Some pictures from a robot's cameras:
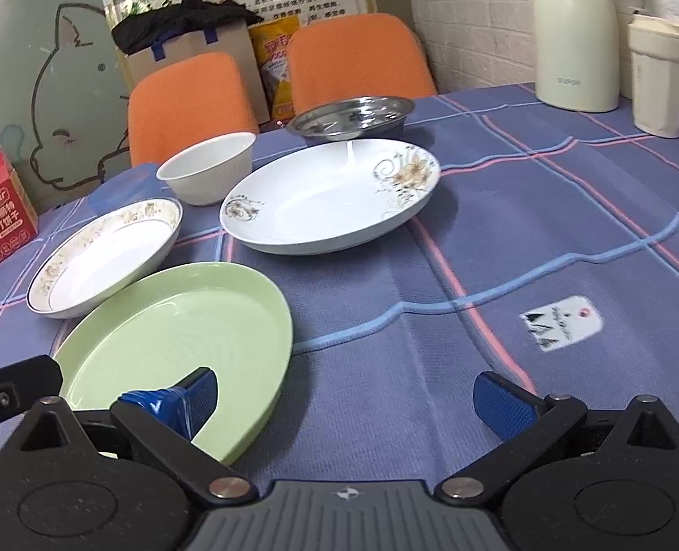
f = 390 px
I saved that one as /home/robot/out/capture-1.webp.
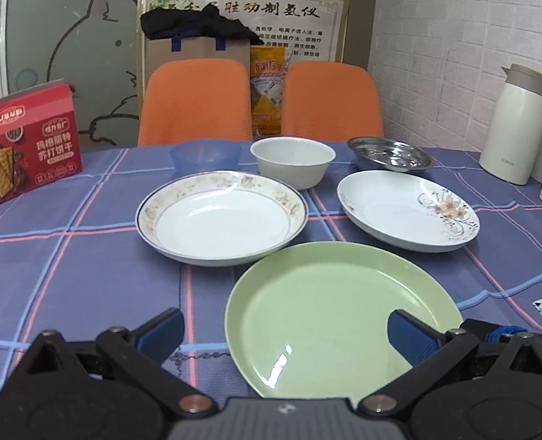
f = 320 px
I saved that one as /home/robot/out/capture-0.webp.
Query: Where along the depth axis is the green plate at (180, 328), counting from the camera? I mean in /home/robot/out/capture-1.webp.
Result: 25.4 centimeters, roughly.
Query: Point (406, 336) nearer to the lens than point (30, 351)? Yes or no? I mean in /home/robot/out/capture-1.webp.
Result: yes
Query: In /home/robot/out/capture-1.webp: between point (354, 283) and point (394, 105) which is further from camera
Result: Point (394, 105) is further.
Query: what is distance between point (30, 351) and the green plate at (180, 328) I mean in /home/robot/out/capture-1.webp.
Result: Approximately 17.2 centimeters.
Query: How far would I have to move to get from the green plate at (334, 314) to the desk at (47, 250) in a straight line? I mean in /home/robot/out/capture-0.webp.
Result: Around 30.9 centimeters, point to point.
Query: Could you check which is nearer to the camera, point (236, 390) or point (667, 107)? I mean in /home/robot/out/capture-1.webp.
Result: Pretty sure it's point (236, 390).
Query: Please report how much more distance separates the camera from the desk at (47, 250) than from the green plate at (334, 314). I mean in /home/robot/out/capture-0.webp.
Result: It's 4.8 centimeters deeper.
